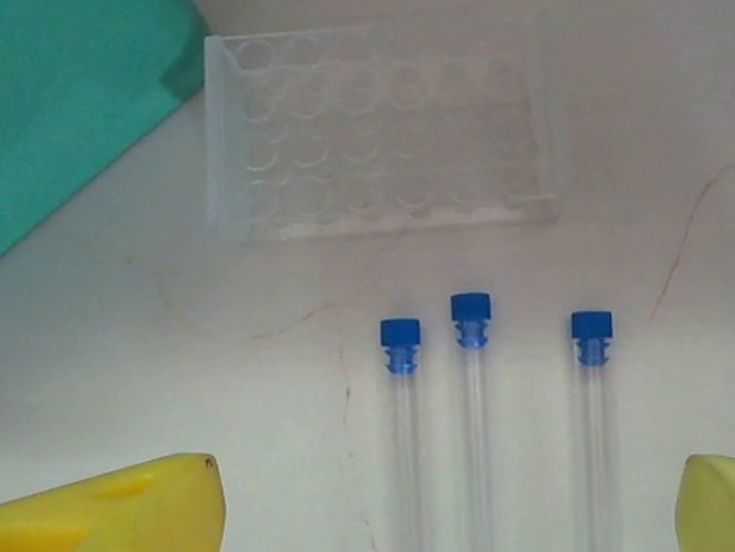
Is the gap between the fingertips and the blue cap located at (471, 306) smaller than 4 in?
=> No
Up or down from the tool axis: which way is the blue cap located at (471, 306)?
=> Down
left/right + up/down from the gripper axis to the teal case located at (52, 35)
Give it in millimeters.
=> Left by 123 mm, then up by 39 mm
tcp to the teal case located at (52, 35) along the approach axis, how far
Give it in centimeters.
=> 14.3 cm
